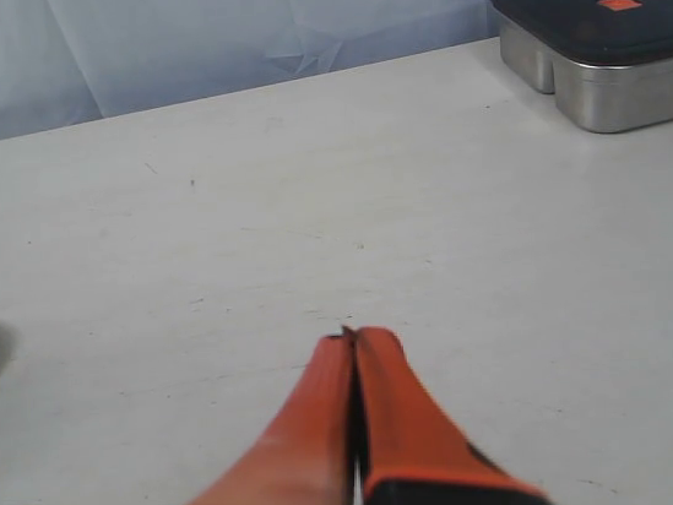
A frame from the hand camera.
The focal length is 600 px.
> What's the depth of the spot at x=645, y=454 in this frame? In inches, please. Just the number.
10.6
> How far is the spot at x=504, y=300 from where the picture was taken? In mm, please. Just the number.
351
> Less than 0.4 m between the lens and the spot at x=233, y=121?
No.
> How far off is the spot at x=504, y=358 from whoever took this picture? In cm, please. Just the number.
32.0
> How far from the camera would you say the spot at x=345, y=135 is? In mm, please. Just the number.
539
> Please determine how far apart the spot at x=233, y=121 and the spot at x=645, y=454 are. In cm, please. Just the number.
46.2
